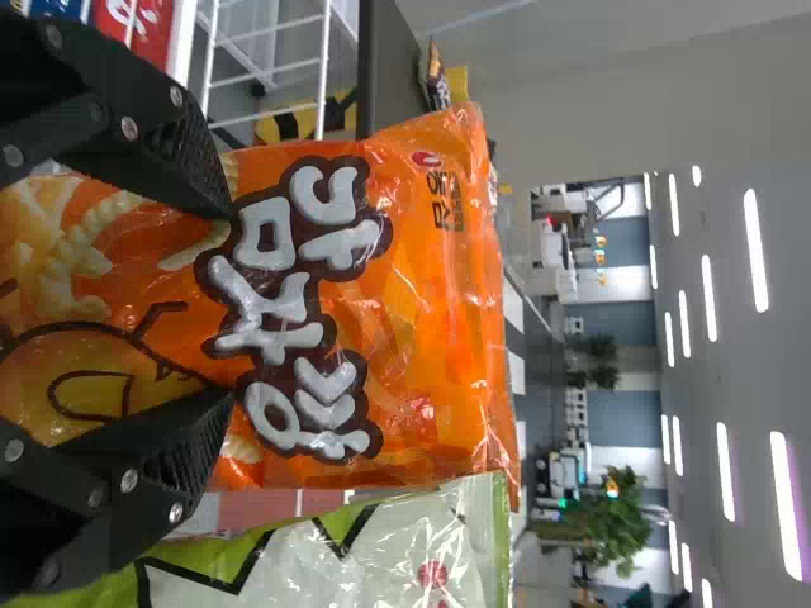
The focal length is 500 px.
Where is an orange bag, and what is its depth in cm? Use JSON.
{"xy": [342, 303], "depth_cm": 15.5}
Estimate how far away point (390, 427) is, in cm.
15.9
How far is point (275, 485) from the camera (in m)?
0.159
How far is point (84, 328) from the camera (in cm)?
15.3
